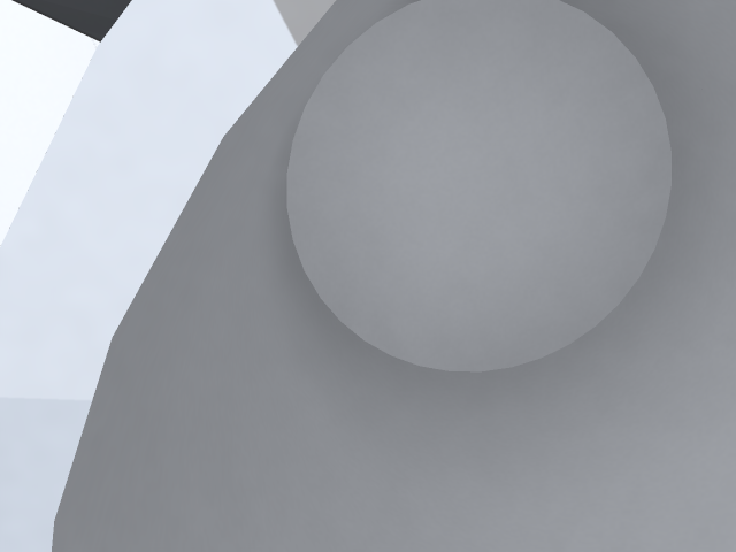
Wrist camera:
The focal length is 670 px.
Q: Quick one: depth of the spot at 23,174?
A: 10.6cm or so.
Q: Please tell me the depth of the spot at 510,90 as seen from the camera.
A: About 10.1cm.
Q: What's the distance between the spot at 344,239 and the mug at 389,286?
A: They're about 1.1cm apart.
